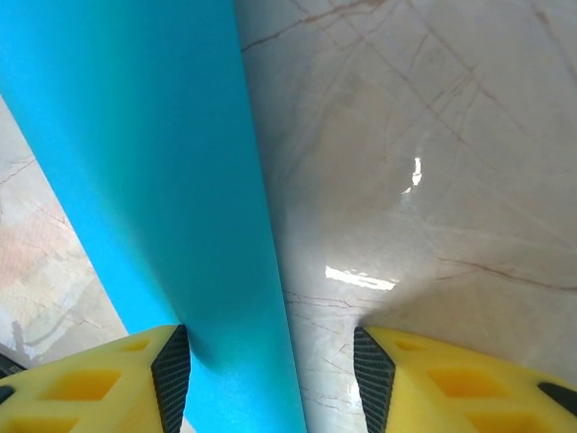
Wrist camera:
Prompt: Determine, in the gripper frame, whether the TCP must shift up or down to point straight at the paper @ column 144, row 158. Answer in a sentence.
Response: It's up.

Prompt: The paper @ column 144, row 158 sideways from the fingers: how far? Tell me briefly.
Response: Approximately 1.1in to the left.

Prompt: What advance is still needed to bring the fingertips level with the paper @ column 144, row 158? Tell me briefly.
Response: The paper @ column 144, row 158: 0.4in.

